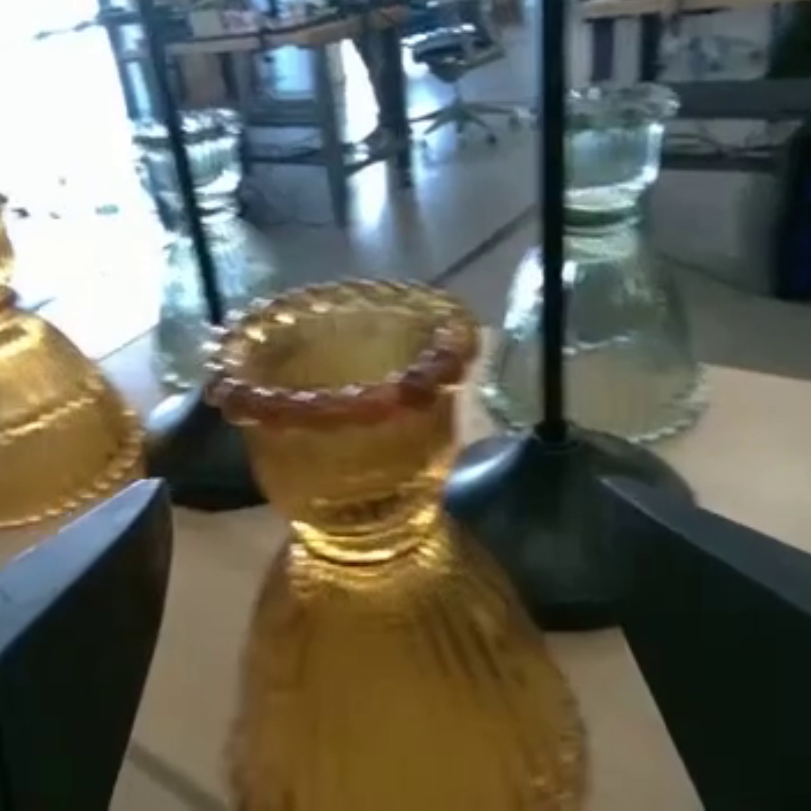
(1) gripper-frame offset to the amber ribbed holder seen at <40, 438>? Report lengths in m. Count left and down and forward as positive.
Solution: +0.098, +0.038, +0.110
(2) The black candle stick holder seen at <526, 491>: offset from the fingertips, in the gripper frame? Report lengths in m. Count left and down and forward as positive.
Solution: -0.034, +0.027, +0.056
